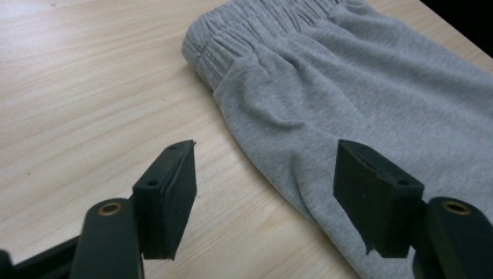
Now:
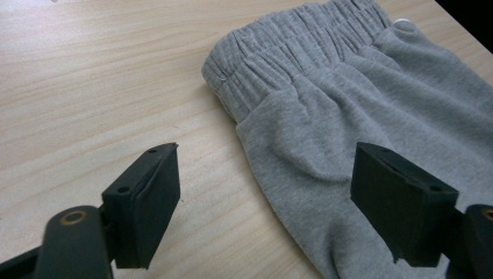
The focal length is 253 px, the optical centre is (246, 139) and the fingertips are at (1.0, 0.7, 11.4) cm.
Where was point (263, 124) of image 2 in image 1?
[232, 86]
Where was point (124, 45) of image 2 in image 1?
[116, 38]
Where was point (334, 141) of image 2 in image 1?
[293, 96]
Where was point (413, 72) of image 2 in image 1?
[368, 40]
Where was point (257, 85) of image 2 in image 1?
[225, 55]
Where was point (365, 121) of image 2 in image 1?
[318, 77]
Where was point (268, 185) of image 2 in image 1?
[242, 138]
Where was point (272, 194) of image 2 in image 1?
[246, 145]
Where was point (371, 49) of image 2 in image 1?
[325, 22]
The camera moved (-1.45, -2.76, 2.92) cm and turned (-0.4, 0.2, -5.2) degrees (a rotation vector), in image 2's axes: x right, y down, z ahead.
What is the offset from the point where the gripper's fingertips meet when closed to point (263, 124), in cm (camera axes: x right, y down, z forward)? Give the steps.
Same point in image 1: (232, 86)
Lens distortion: small
Without the rotation = (232, 86) rotated by (0.4, -0.2, 5.2) degrees = (236, 83)
Disparity in y = 83 - 124 = -41 px
Pixels from centre = 83 - 139 = -56 px
Depth = (focal length * move down - pixels from centre * move ahead) / disparity = (253 * (-2.76) - (-56) * 2.92) / (-41) = (-698.28 - (-163.52)) / (-41) = -534.76 / (-41) = 13.0 cm
Right of the camera = (x - centre x) * depth / focal length = (263 - 246) * 13.0 / 253 = 0.9 cm
Down from the camera = (y - centre y) * depth / focal length = (124 - 139) * 13.0 / 253 = -0.8 cm
From the fingertips = (right, down, depth) - fingertips = (0.9, -0.8, 13.0) - (1.0, 0.7, 11.4) = (-0.1, -1.5, 1.6) cm
Would closing now pinch that exact spot? no
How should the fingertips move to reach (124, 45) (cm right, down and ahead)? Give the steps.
Same point in image 1: (116, 38)
Lens distortion: small
Without the rotation = (116, 38) rotated by (0.4, -0.2, 5.2) degrees = (124, 24)
Disparity in y = 24 - 45 = -21 px
Pixels from centre = 24 - 139 = -115 px
Depth = (focal length * move down - pixels from centre * move ahead) / disparity = (253 * (-2.76) - (-115) * 2.92) / (-21) = (-698.28 - (-335.8)) / (-21) = -362.48 / (-21) = 17.3 cm
Right of the camera = (x - centre x) * depth / focal length = (124 - 246) * 17.3 / 253 = -8.3 cm
Down from the camera = (y - centre y) * depth / focal length = (45 - 139) * 17.3 / 253 = -6.4 cm
From the fingertips = (right, down, depth) - fingertips = (-8.3, -6.4, 17.3) - (1.0, 0.7, 11.4) = (-9.3, -7.1, 5.9) cm
Would closing now pinch that exact spot? no
